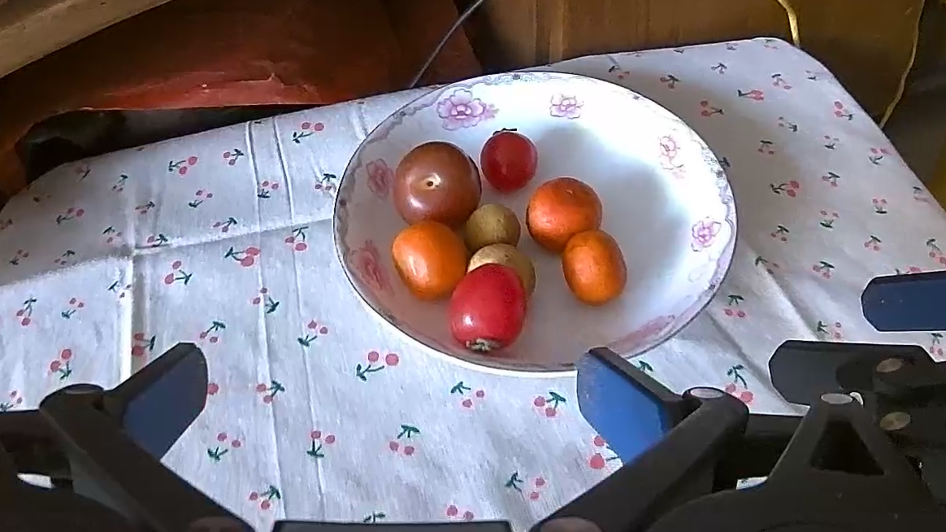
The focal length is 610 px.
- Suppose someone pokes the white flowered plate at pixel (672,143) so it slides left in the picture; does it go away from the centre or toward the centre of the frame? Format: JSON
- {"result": "toward the centre"}
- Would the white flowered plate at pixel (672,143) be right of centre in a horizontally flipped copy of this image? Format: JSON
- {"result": "no"}
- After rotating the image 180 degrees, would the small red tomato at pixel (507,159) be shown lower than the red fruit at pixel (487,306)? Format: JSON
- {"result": "yes"}
